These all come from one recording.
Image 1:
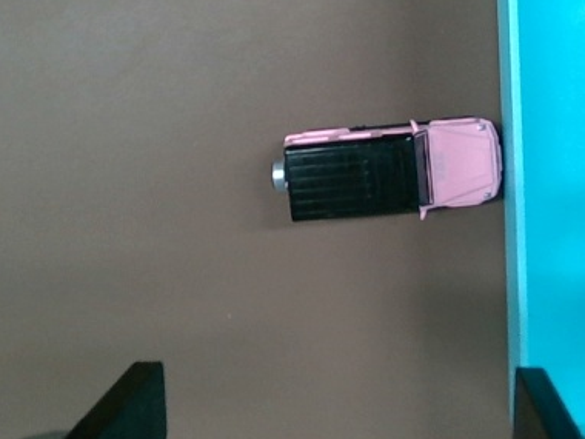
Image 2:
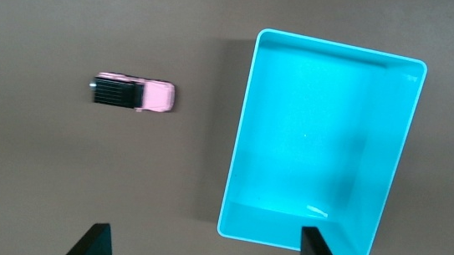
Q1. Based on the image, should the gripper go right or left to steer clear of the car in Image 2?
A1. Right

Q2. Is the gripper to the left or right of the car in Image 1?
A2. Left

